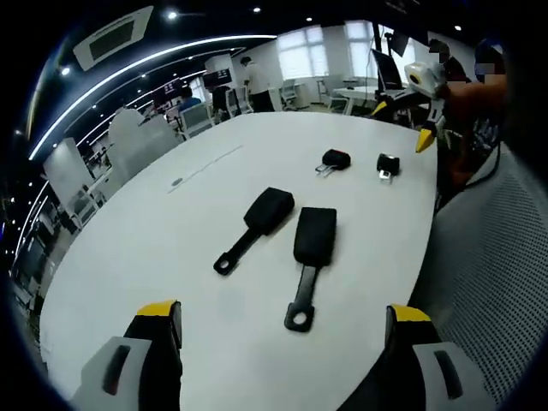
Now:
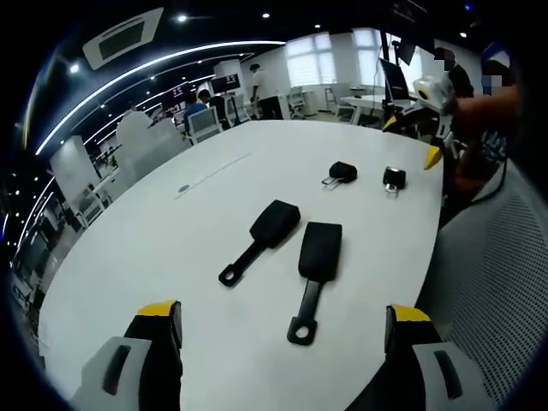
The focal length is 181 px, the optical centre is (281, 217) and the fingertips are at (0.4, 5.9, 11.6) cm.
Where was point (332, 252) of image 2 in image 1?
[327, 237]
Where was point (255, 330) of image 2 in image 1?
[251, 317]
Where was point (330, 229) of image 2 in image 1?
[324, 214]
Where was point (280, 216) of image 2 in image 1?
[274, 202]
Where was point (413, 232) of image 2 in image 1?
[408, 217]
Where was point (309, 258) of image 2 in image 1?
[304, 243]
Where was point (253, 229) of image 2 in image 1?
[247, 216]
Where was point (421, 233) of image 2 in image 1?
[416, 219]
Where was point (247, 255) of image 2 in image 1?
[242, 243]
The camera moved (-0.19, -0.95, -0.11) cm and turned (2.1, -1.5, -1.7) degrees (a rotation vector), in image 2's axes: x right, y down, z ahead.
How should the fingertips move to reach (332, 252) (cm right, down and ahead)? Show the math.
Match in image 1: (327, 237)
Lens distortion: small
Without the rotation = (327, 237) rotated by (-2.1, 1.5, 1.7) degrees = (332, 245)
Parallax in y = 245 − 252 = -7 px, too small to triangulate
Estimated depth ≈ 20.1 cm
Right of the camera ≈ 5.9 cm
Down from the camera ≈ 4.1 cm
From the fingertips = (right, down, depth) − fingertips = (5.9, 4.1, 20.1) − (0.4, 5.9, 11.6) = (5.5, -1.8, 8.5) cm
Between the fingers? no
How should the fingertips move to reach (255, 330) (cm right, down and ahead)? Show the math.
Match in image 1: (251, 317)
Lens distortion: too large to triangulate
Estimated depth ≈ 17.2 cm
Right of the camera ≈ -2.9 cm
Down from the camera ≈ 12.5 cm
From the fingertips = (right, down, depth) − fingertips = (-2.9, 12.5, 17.2) − (0.4, 5.9, 11.6) = (-3.3, 6.6, 5.6) cm
Between the fingers? no
